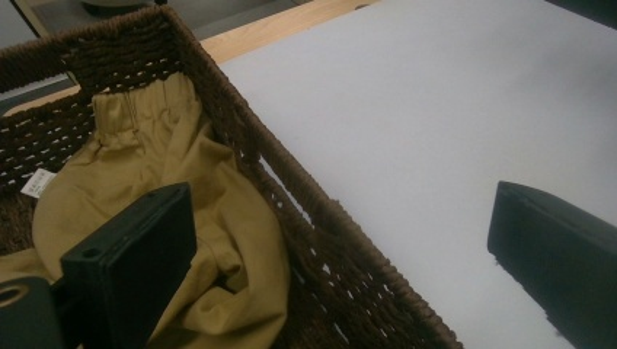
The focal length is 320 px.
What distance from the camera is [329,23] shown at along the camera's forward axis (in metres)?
0.483

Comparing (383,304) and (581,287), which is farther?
(383,304)

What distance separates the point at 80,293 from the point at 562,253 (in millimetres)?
97

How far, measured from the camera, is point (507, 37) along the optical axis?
47.6 centimetres

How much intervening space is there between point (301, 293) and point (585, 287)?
20.4 cm

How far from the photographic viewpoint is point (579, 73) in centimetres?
42.7

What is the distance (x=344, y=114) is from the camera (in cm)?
36.9

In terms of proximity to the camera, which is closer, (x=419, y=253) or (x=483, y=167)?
(x=419, y=253)

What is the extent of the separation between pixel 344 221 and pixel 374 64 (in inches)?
12.76

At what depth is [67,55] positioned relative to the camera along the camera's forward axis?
244 millimetres

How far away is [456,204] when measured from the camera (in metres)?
0.300

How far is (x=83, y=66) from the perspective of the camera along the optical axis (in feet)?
0.839

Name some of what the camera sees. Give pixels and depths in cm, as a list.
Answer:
- small white label (38, 182): 27.5 cm
- crumpled tan garment (224, 214): 23.6 cm

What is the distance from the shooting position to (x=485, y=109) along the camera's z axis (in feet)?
1.245

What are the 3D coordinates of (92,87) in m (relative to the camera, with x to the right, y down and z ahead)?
(-0.188, -0.075, 0.272)

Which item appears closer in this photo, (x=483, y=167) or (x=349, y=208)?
(x=349, y=208)

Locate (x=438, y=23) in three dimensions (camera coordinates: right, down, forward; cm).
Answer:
(20.4, -23.7, 49.4)

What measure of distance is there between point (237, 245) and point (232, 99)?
99 millimetres
